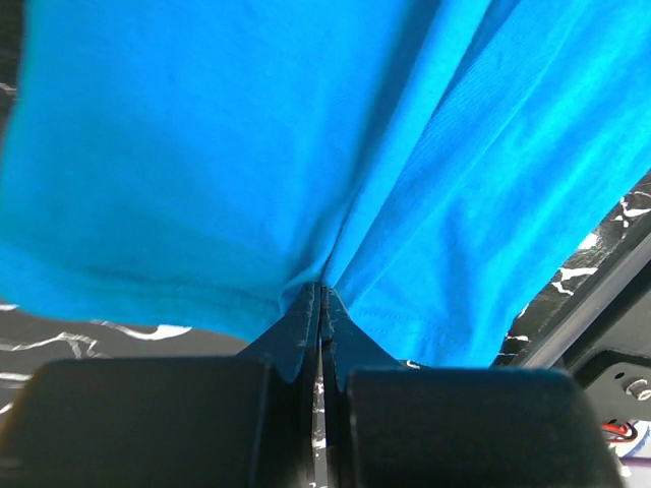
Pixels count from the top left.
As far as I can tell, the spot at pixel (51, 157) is 4.5 inches from the camera.
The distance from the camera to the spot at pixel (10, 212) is 4.7 inches.
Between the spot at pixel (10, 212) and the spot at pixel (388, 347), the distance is 5.6 inches.
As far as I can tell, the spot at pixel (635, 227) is 7.0 inches from the camera.
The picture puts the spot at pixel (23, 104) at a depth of 4.2 inches.
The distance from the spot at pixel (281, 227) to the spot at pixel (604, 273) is 6.4 inches.
